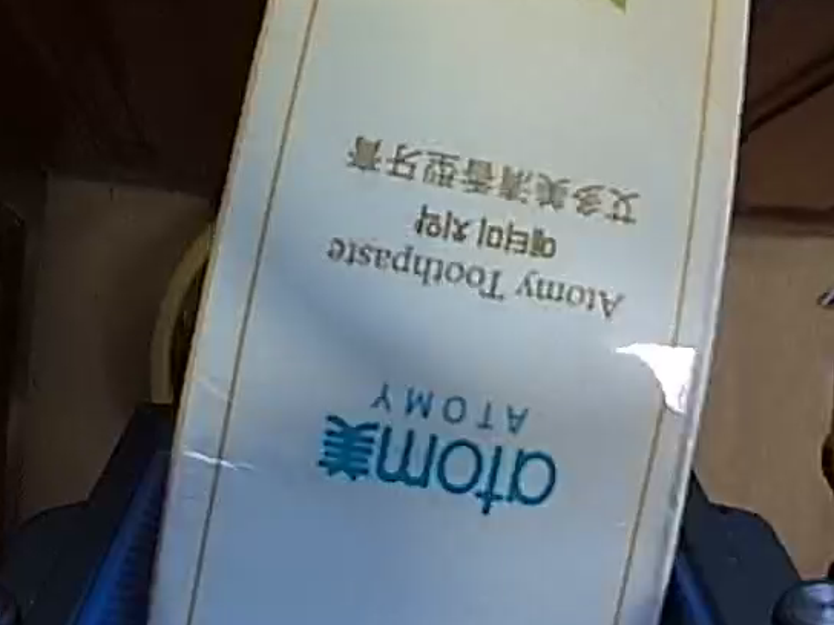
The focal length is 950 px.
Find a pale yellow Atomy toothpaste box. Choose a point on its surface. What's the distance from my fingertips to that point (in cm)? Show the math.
Where the fingertips would meet: at (417, 440), depth: about 13.1 cm
Pale yellow Atomy toothpaste box: at (433, 441), depth: about 9.1 cm
Forward = object depth - fingertip depth = 9.1 - 13.1 = -4.0 cm
Right of the fingertips: about 0.2 cm
Down from the fingertips: about -1.0 cm
Total distance = sqrt(forward^2 + right^2 + down^2) = sqrt((-4.0)^2 + 0.2^2 + (-1.0)^2) = 4.1 cm
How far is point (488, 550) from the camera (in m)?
0.089
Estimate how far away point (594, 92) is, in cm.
9.8
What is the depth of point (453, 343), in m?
0.092
